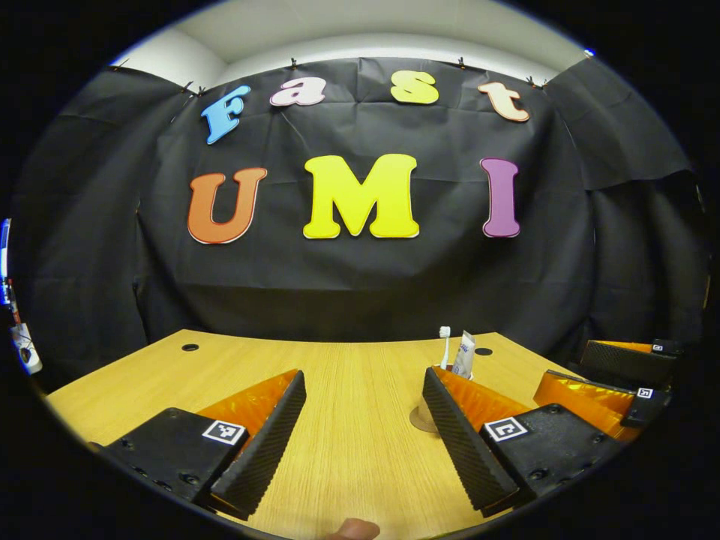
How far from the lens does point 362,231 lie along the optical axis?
659mm

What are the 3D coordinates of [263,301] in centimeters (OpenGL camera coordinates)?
(-28.4, -10.5, -65.9)

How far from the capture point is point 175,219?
0.61 m

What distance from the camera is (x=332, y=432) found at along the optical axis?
0.29m

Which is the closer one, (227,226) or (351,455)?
(351,455)

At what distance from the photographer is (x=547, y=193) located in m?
0.62

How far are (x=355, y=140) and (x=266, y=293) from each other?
0.59 m

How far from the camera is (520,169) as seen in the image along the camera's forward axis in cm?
60.4

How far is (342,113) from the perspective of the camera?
633mm

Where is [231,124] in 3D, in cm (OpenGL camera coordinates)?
(-47.4, 60.9, -62.7)

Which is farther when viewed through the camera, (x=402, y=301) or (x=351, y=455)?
(x=402, y=301)

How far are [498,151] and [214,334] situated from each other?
3.804ft

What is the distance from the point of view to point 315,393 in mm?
411

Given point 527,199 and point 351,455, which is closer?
point 351,455

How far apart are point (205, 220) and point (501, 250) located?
948 mm

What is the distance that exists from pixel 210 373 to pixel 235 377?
67 mm

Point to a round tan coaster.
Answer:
(419,421)

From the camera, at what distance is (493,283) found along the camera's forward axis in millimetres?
683
